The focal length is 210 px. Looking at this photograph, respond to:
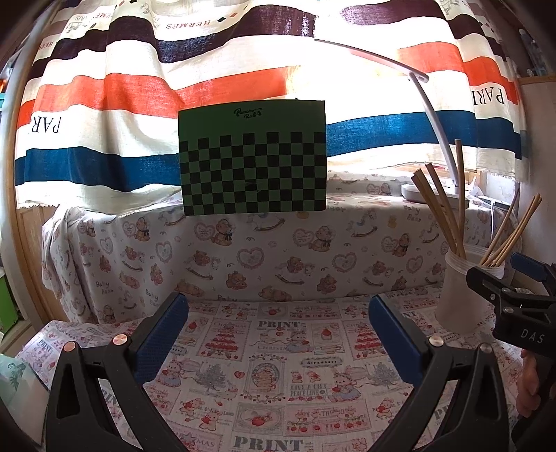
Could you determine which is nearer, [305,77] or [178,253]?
[178,253]

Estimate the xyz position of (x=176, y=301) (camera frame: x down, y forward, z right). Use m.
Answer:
(0.034, 0.093, -0.049)

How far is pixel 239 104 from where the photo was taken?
8.14 inches

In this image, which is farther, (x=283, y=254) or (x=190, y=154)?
(x=283, y=254)

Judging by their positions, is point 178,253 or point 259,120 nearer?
point 259,120

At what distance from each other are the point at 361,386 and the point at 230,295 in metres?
0.222

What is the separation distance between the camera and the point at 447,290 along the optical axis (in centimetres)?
21.0

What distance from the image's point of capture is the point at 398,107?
31.5cm

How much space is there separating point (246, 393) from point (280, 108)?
296 millimetres

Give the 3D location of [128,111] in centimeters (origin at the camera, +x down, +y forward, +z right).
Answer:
(-18.4, 22.6, -22.6)

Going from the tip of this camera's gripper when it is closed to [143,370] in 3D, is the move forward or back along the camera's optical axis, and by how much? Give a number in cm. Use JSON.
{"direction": "back", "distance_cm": 7.5}

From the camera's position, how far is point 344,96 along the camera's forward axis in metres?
0.332

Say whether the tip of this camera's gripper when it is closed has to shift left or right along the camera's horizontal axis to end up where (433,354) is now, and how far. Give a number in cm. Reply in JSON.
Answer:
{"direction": "right", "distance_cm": 5.6}

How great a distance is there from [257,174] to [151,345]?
20.4cm

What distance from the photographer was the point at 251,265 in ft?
0.956

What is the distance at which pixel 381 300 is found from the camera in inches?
3.62

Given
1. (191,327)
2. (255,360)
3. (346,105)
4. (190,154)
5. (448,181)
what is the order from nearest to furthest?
(255,360) < (190,154) < (191,327) < (346,105) < (448,181)

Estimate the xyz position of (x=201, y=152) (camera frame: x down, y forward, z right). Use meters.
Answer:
(-0.092, 0.224, -0.087)

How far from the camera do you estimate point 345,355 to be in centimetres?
20.1

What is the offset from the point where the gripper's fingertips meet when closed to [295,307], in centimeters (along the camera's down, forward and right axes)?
(7.4, 16.5, 2.7)

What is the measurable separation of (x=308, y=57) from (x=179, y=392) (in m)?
0.552

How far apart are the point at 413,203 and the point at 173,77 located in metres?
0.438

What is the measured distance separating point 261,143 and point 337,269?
20.1cm

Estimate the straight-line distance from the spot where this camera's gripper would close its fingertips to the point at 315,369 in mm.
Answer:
129

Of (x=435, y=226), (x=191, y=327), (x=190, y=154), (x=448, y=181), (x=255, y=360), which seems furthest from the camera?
(x=448, y=181)

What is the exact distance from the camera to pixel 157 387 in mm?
148

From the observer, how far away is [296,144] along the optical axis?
0.734 feet
